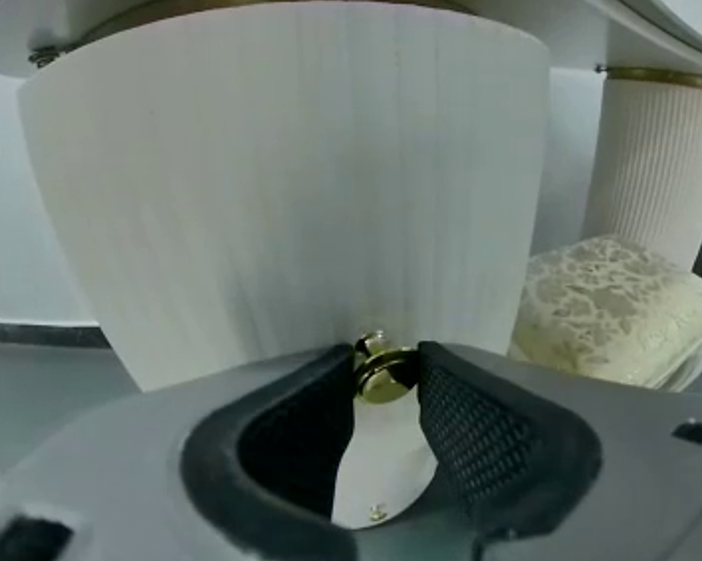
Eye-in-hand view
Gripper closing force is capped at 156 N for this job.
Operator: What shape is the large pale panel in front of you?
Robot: It looks like a tapered panel that is wider at the top than at the bottom, with a curved top edge.
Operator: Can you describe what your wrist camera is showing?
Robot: My gripper's dark, textured fingers are closed around a shiny gold knob on a pale, tapered panel, with a ribbed white surface and a cream patterned object off to the right.
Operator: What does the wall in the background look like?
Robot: It is a plain, pale wall with a dark strip along its base on the left.
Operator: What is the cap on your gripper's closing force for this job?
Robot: My closing force is capped at 156 N.
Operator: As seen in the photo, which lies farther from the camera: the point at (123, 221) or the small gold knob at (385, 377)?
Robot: The small gold knob at (385, 377)
